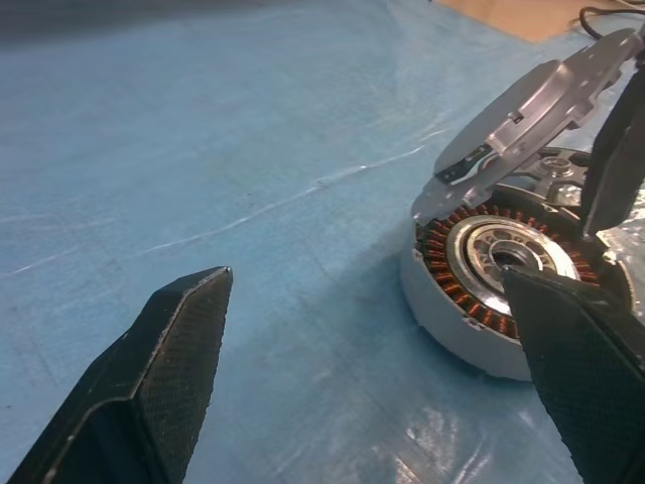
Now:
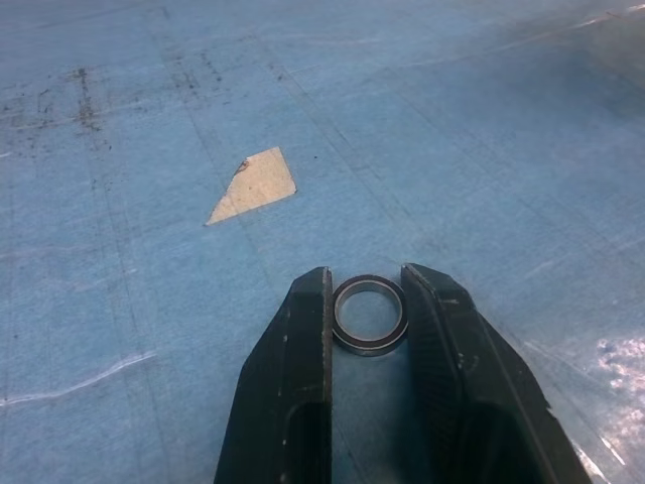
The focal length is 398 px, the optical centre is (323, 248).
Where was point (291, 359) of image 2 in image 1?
on the gripper
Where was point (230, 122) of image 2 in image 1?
out of view
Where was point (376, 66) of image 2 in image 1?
[102, 258]
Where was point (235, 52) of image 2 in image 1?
out of view
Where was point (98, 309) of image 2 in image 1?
out of view
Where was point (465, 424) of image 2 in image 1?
on the gripper
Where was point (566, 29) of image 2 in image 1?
[284, 199]
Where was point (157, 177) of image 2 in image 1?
out of view
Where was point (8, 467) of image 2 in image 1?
out of view
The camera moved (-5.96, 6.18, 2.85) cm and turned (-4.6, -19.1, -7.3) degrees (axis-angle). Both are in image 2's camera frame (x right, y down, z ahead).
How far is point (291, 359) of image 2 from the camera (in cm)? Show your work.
Same point in image 1: it moves with the camera, so can't triangulate
Depth by eye ≈ 6.8 cm
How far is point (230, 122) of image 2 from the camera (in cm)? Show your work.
Same point in image 1: out of view, so can't triangulate
Depth by eye ≈ 15.5 cm
